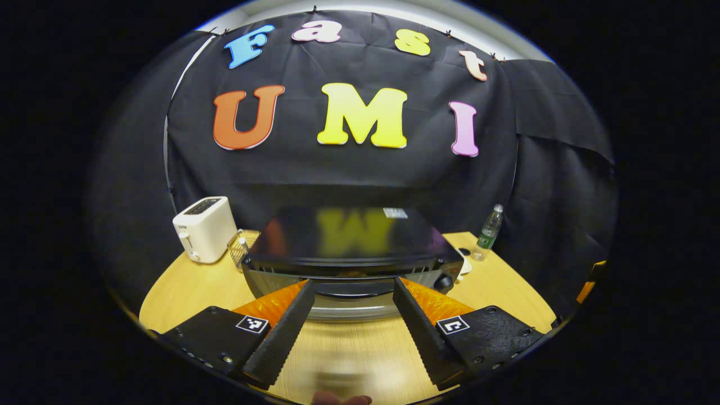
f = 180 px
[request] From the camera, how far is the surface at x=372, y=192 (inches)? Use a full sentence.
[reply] The camera sees the surface at x=372, y=192 at a depth of 26.1 in.
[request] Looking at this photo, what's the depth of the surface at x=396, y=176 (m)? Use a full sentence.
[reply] The distance between the lens and the surface at x=396, y=176 is 0.663 m.
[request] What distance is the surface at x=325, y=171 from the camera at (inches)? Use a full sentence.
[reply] The surface at x=325, y=171 is at a depth of 24.6 in.
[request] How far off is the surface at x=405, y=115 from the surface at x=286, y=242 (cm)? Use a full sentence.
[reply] The distance of the surface at x=286, y=242 from the surface at x=405, y=115 is about 65.7 cm.
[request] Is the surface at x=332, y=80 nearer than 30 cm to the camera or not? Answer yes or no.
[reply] no
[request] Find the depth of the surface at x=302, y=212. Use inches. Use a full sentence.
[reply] The range from the camera to the surface at x=302, y=212 is 13.8 in.
